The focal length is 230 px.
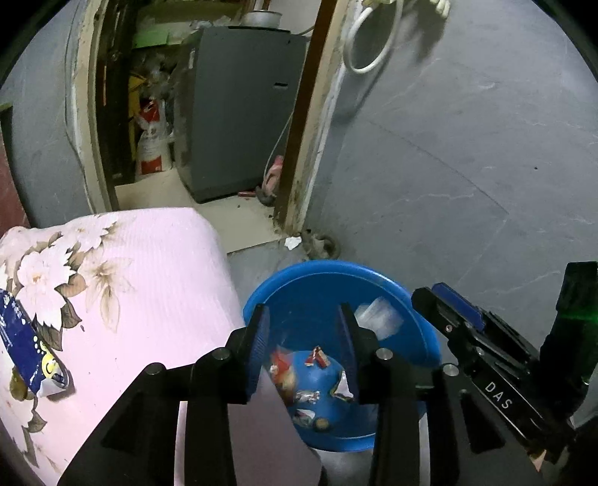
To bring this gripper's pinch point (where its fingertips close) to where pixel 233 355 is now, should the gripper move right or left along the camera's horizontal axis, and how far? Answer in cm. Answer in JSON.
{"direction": "left", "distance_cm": 2.5}

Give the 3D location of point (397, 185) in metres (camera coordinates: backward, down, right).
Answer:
(-0.646, -0.206, 0.302)

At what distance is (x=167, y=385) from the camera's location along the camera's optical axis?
6.1cm

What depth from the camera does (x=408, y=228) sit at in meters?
0.654

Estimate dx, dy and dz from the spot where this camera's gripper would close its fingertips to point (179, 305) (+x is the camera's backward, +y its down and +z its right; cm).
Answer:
(-2.2, 0.5, -9.0)

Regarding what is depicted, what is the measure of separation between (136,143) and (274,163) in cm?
92.1

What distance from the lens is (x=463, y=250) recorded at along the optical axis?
51.1cm

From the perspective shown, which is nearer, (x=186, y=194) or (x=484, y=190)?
(x=484, y=190)

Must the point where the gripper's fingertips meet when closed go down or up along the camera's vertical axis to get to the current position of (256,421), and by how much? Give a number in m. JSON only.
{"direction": "down", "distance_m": 0.071}

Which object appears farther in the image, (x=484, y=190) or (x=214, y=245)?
(x=484, y=190)

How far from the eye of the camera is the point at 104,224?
180 mm

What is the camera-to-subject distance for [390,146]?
0.620 m

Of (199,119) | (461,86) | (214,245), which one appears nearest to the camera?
(214,245)

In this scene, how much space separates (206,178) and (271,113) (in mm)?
436

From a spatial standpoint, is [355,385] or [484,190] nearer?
[355,385]

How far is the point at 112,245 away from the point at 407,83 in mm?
762

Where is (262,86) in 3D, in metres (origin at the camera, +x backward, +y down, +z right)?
(-0.801, -0.720, -0.164)

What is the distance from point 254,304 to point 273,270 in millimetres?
589

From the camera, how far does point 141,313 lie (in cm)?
13.4

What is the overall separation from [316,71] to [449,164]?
50.8cm

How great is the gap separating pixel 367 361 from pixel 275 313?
0.286 meters

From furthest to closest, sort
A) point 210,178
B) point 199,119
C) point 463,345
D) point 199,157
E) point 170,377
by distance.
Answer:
point 210,178
point 199,157
point 199,119
point 463,345
point 170,377

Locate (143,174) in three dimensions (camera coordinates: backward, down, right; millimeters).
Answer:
(-1168, -502, -1015)

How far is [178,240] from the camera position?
20.1cm

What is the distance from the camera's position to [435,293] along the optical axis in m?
0.140

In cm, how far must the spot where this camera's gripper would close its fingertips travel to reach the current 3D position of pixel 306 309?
27.3

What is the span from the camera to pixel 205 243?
8.66 inches
